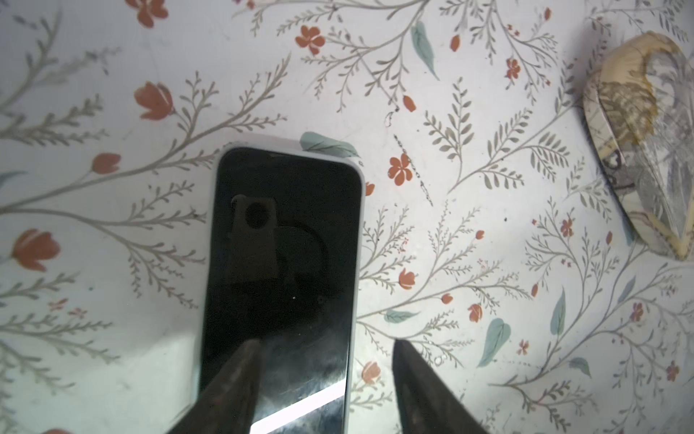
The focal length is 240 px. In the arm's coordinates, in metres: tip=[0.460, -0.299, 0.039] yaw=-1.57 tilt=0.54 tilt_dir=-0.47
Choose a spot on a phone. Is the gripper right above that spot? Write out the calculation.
Phone: pixel (283, 279)
Where the gripper would land: (318, 327)
Error right in the image ≈ -0.017 m
Error up in the image ≈ 0.023 m
Image right, in the arm's axes = (cos(yaw), sin(yaw)) = (cos(-1.57), sin(-1.57)) = (0.001, -1.000)
Image up, in the arm's axes = (-sin(yaw), cos(yaw)) = (1.000, 0.001)
Move = error right × image right + error up × image up = -0.017 × (0.001, -1.000) + 0.023 × (1.000, 0.001) = (0.023, 0.017) m
Goal = tip + move = (0.460, -0.299) + (0.023, 0.017) = (0.483, -0.282) m
Length of the move = √(0.023² + 0.017²) = 0.029 m
Lined up (within 0.02 m)? 0.029 ≥ 0.02, so no
